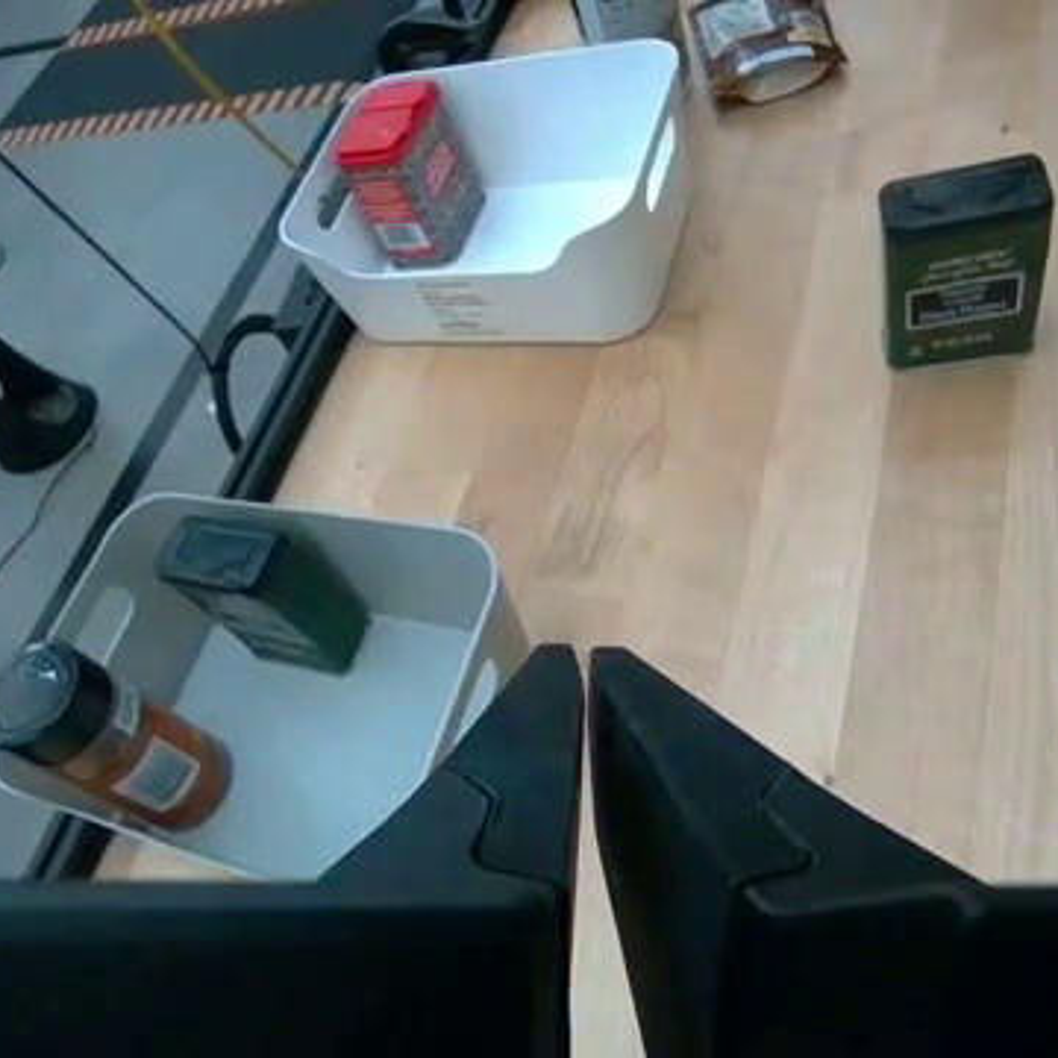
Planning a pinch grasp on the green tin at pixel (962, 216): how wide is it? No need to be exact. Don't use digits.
six centimetres
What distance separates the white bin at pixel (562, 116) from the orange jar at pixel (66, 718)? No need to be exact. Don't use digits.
forty centimetres
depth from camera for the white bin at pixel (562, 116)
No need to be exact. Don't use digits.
fifty-two centimetres
